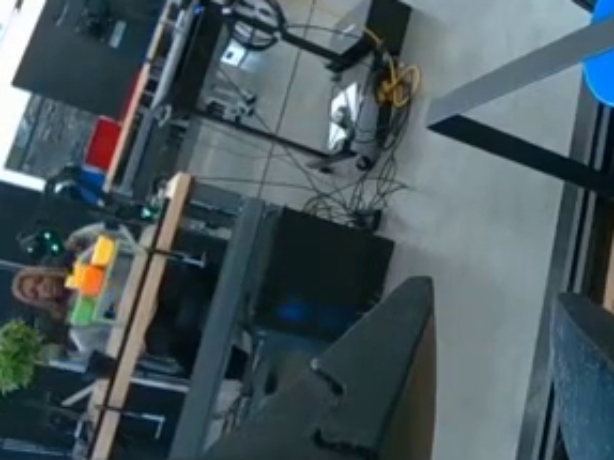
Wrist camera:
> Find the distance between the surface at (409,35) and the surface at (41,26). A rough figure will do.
~156 centimeters
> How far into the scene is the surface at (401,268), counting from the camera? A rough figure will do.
~268 centimeters
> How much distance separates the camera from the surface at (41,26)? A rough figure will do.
~289 centimeters
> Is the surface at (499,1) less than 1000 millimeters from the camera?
no
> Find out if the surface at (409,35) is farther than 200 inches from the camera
no
